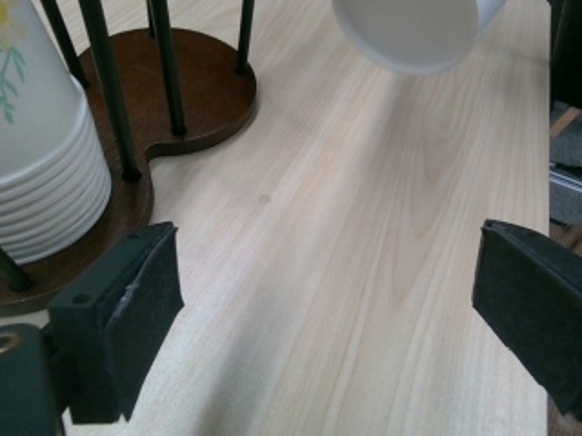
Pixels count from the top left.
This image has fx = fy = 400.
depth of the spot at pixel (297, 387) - 15.4cm
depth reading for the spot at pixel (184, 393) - 14.7cm
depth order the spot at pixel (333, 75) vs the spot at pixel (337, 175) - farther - the spot at pixel (333, 75)
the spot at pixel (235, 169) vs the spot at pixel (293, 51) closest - the spot at pixel (235, 169)
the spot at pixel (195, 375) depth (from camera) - 15.1cm
